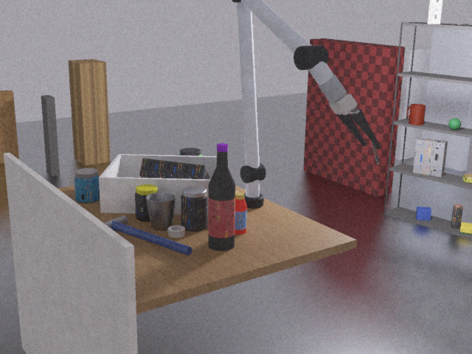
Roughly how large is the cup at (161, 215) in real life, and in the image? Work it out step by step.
Physical size ≈ 12.3 cm
Edges: (161, 192), (161, 230)
Size in pixels = 230 - 192 = 38 px
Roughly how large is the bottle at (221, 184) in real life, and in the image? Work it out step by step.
Physical size ≈ 30.7 cm
Edges: (221, 143), (221, 251)
Size in pixels = 251 - 143 = 108 px
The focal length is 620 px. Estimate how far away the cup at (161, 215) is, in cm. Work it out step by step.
Depth = focal length · physical size / size in pixels = 620 · 12.3 / 38 = 200.7 cm
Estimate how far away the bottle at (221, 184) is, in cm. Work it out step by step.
Depth = focal length · physical size / size in pixels = 620 · 30.7 / 108 = 176.2 cm
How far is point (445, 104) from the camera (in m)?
4.808
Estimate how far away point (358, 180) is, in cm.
428.1
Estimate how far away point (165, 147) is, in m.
5.358
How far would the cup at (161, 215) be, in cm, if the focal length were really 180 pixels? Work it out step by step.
Depth = focal length · physical size / size in pixels = 180 · 12.3 / 38 = 58.3 cm
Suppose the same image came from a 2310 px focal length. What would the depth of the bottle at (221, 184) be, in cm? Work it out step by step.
Depth = focal length · physical size / size in pixels = 2310 · 30.7 / 108 = 656.6 cm
